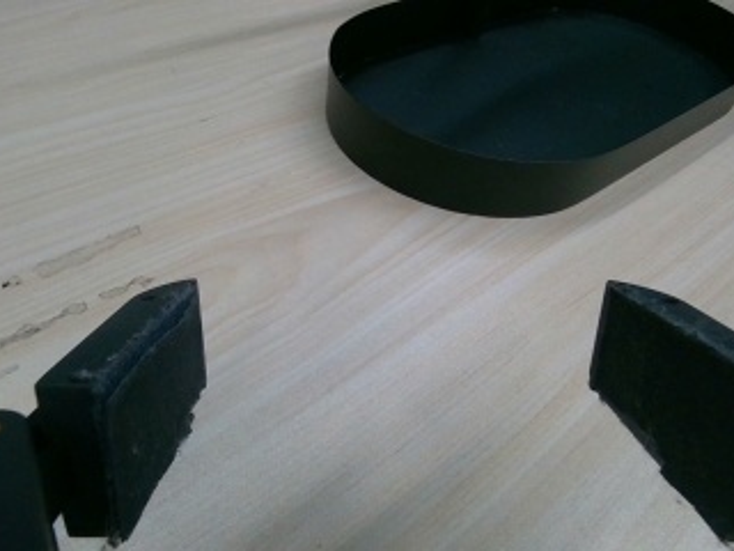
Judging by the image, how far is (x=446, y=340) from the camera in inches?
6.88

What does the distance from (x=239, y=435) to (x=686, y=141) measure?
280 millimetres

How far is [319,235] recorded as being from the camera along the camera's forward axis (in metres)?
0.202

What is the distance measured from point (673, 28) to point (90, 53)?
39.0 centimetres

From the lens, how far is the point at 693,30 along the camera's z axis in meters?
0.352

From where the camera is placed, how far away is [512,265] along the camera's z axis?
0.203 metres

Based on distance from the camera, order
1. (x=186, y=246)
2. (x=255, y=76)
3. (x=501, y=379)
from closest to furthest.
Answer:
1. (x=501, y=379)
2. (x=186, y=246)
3. (x=255, y=76)

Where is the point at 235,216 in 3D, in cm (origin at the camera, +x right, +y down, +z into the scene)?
(-5.4, -2.4, 20.4)

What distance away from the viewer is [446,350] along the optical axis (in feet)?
0.566

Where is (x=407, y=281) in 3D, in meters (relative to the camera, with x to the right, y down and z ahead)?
(0.015, 0.002, 0.191)

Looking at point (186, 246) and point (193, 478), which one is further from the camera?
point (186, 246)

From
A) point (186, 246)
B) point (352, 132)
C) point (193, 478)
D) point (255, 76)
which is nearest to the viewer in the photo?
point (193, 478)

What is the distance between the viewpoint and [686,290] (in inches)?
8.01

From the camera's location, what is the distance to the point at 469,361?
0.559 feet

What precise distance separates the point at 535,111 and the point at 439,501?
221mm

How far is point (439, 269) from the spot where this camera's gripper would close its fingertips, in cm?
8.6

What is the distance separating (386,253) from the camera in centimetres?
19.9

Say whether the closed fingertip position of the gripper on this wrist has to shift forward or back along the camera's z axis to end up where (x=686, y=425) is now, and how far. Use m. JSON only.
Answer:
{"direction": "back", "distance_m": 0.037}

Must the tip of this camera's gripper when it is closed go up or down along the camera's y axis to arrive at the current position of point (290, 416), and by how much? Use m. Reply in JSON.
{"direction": "down", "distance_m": 0.035}

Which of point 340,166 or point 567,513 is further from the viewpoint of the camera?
point 340,166

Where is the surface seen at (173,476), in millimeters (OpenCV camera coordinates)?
(-54, 55, 136)

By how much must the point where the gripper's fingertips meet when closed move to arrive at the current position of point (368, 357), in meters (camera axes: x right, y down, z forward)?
(-0.007, 0.020, 0.054)

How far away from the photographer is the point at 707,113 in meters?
0.272

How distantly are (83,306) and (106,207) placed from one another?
5.0 centimetres

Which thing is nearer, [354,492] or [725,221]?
[354,492]

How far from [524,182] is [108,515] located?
187 mm

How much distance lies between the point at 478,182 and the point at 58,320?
165mm
